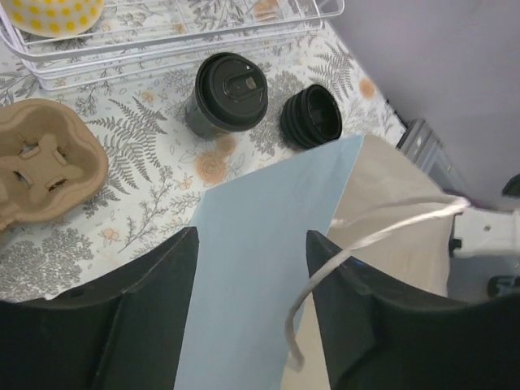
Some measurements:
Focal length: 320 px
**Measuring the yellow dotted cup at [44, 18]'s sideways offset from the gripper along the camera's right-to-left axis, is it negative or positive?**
positive

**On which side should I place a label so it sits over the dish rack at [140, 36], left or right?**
left

